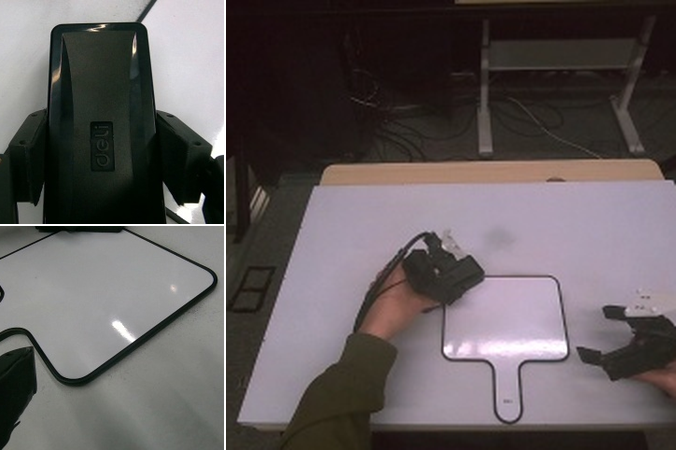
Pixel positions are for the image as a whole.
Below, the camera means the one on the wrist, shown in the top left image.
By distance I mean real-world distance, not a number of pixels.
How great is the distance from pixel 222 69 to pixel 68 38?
9.5 centimetres

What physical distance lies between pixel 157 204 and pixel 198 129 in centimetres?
6.3

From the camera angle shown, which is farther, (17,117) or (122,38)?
(17,117)

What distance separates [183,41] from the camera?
135 millimetres

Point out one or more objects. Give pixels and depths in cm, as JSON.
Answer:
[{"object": "black eraser", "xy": [101, 93], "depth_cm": 8.3}]

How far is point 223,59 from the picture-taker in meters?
0.133

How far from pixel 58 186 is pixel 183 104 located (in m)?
0.087

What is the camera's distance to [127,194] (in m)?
0.071

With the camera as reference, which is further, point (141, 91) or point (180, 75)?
point (180, 75)

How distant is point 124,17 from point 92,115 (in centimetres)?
9.4

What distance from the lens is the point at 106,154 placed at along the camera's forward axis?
75 mm

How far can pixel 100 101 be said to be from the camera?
0.082 metres

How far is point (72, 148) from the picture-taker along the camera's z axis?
7.4cm

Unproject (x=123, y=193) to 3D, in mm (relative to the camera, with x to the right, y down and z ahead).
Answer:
(4, 28, 71)

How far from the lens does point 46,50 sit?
135 millimetres

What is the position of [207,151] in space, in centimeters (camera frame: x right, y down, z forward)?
(2.9, 1.2, 6.8)

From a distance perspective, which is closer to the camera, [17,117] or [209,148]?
[209,148]

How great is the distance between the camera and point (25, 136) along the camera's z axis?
67 millimetres
